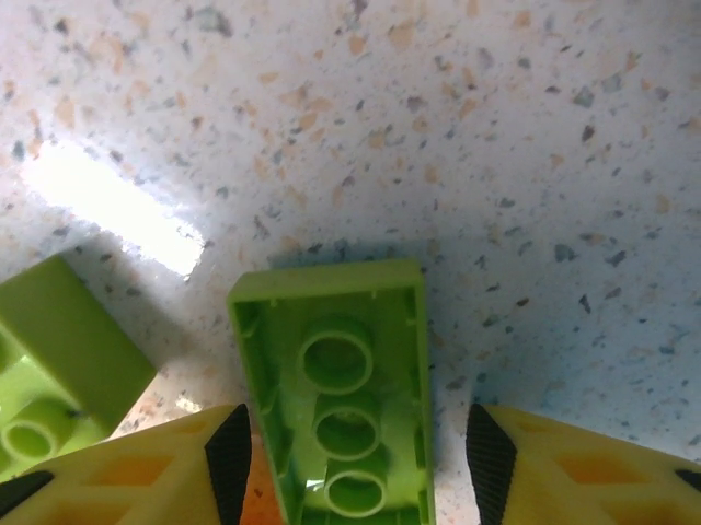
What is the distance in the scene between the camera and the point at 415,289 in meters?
0.07

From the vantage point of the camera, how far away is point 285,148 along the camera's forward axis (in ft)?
0.24

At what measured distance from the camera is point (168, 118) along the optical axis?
0.07 meters

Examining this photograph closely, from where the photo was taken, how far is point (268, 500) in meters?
0.11

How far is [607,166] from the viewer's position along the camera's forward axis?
72mm

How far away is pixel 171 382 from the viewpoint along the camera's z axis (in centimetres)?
9.3

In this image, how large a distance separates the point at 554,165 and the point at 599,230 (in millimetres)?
15

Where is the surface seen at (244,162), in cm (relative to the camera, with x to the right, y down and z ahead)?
(-1.9, -1.8, 7.4)

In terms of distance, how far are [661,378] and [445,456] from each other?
4.8 cm

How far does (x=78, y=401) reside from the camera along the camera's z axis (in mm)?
72

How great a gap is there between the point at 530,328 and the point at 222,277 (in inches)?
2.40

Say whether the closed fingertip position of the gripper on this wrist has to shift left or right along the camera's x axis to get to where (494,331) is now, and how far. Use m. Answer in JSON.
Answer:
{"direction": "right", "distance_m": 0.027}

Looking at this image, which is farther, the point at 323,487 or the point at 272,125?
the point at 323,487

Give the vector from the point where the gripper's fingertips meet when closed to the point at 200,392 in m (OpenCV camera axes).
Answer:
(-0.035, -0.007, 0.001)

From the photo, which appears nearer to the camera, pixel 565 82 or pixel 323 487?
pixel 565 82

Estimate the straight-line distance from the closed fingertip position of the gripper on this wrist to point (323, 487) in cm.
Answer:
1.7

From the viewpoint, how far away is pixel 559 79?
6.7 centimetres

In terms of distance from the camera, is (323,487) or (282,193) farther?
(323,487)

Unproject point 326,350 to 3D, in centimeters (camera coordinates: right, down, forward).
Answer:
(-0.5, 1.5, 7.8)

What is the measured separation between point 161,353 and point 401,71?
7.2 centimetres

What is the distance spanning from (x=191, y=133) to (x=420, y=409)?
0.207 ft

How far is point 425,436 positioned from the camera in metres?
0.08

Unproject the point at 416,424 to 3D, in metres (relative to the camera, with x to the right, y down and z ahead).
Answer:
(0.013, 0.031, 0.085)
